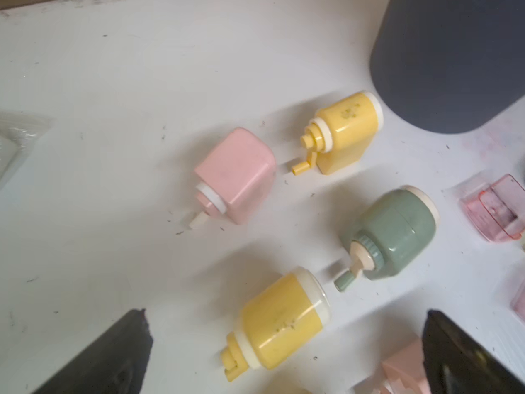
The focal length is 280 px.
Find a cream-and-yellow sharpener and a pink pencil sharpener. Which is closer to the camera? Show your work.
Cream-and-yellow sharpener: at (288, 314), depth: about 19.8 cm
Pink pencil sharpener: at (235, 172), depth: about 24.4 cm
Compare the depths: 19.8 < 24.4
Closer to the camera: cream-and-yellow sharpener
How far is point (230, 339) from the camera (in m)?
0.20
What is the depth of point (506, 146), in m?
0.36
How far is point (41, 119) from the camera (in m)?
0.34
